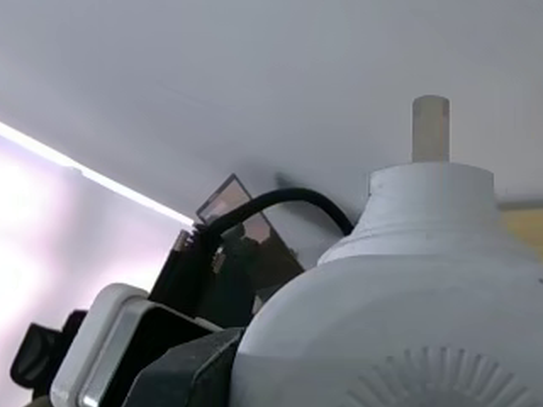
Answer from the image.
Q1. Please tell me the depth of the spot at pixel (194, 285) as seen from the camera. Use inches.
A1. 8.9 in

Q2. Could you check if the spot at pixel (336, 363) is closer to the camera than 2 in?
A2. nope

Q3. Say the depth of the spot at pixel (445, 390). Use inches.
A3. 3.1 in

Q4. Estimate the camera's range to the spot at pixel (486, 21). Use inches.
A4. 15.4 in

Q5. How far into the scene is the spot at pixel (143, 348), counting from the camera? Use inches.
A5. 8.1 in

